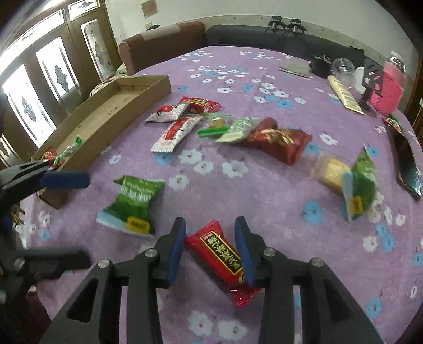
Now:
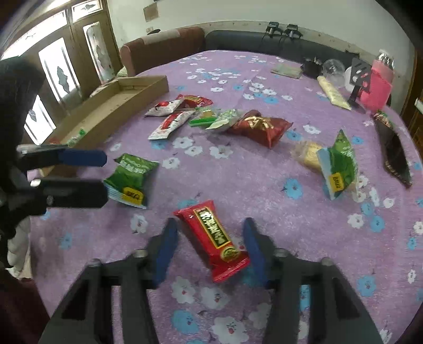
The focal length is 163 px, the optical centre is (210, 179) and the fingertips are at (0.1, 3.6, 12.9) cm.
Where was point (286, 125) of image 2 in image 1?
[306, 138]
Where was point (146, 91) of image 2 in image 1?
[147, 93]
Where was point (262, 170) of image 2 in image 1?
[280, 192]
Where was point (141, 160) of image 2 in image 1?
[144, 183]
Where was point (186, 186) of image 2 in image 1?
[198, 211]
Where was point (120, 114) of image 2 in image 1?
[119, 120]
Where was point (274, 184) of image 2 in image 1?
[293, 209]
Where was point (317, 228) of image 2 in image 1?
[334, 256]
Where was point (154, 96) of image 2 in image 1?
[156, 98]
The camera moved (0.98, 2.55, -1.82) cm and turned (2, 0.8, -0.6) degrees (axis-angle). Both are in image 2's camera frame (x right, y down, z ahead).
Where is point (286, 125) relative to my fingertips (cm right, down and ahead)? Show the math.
Same point in image 1: (306, 138)
Lens distortion: too large to triangulate
Depth ≈ 16.2 cm
Right of the camera ≈ 8.6 cm
Down from the camera ≈ -6.0 cm
From the fingertips = (right, down, depth) - fingertips = (8.6, -6.0, 16.2) - (0.1, 3.6, 12.9) = (8.5, -9.6, 3.3) cm
Would closing now pinch that exact spot? no
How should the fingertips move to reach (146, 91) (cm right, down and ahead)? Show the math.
Same point in image 1: (147, 93)
Lens distortion: too large to triangulate
Depth ≈ 24.9 cm
Right of the camera ≈ -11.6 cm
Down from the camera ≈ -15.9 cm
From the fingertips = (right, down, depth) - fingertips = (-11.6, -15.9, 24.9) - (0.1, 3.6, 12.9) = (-11.7, -19.5, 12.0) cm
Would closing now pinch that exact spot? no
